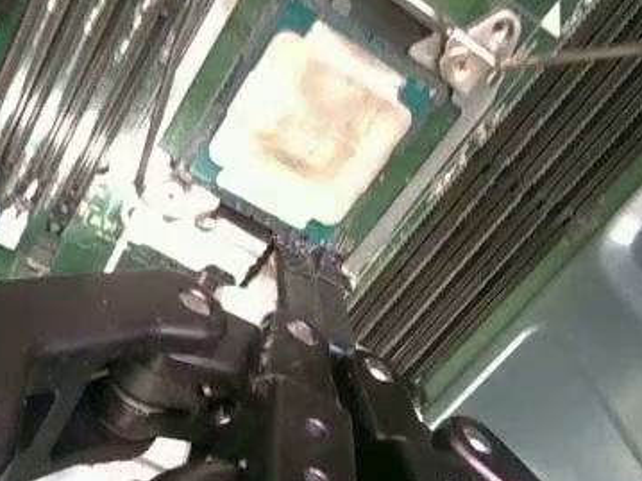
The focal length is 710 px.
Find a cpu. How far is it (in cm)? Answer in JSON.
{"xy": [306, 113], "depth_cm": 18.3}
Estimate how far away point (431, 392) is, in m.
0.239
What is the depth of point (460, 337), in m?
0.228
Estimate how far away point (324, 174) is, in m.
0.192
